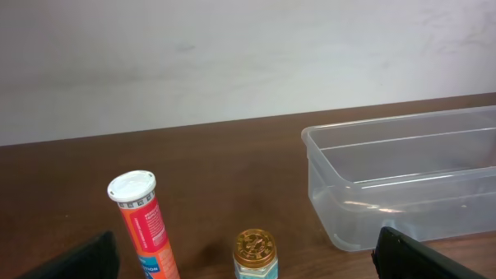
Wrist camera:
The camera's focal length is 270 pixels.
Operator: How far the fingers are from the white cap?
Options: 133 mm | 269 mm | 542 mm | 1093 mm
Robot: 133 mm
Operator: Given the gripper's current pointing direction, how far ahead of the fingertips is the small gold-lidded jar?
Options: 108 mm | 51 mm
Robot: 108 mm
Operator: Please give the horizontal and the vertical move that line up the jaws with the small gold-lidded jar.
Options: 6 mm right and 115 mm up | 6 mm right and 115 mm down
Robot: 6 mm right and 115 mm down
